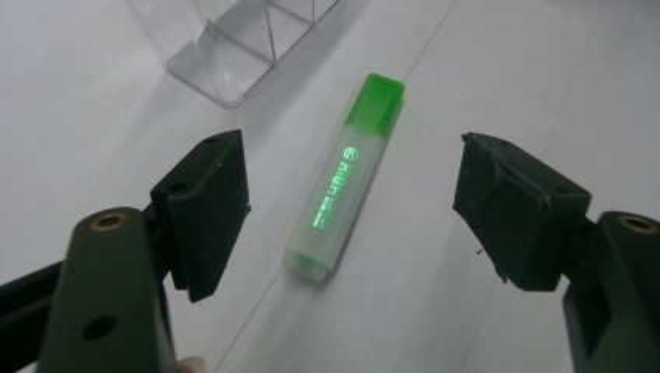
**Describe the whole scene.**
Two dark gripper jaws reach in from the left and right over a pale surface marked with thin lines. Between them lies a highlighter with a translucent whitish body and a green cap. Part of a clear plastic container with dividers is visible at the top left.

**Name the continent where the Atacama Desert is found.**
The Atacama Desert is in South America.

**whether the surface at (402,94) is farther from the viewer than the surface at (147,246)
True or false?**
True.

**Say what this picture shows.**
A highlighter with a green cap lies on a pale surface between the two dark jaws of a gripper, near a clear plastic container.

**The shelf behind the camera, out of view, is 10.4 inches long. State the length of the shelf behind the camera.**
The shelf behind the camera is 10.4 inches long.

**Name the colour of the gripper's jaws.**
Black or dark grey.

